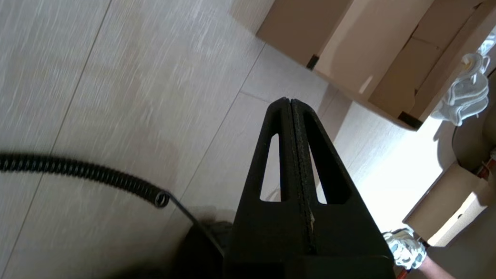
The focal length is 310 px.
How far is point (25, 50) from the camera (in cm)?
30.5
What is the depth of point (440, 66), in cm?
54.5
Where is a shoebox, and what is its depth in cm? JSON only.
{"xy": [458, 197], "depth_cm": 100.3}
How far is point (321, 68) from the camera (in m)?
0.518
